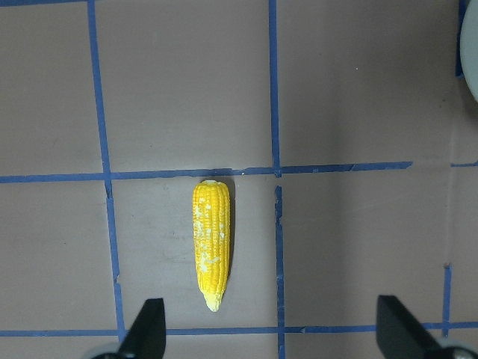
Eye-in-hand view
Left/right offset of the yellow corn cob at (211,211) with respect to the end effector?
Left by 5.2 cm.
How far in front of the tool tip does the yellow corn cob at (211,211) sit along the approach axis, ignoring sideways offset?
27.9 cm.
